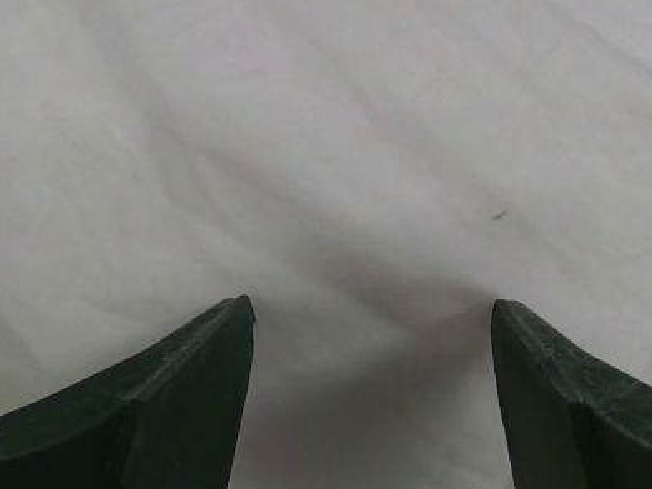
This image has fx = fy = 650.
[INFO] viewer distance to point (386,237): 6.0 in.
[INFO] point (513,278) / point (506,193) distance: 0.8 in.
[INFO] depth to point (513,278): 6.3 in.
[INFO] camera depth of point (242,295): 6.0 in.
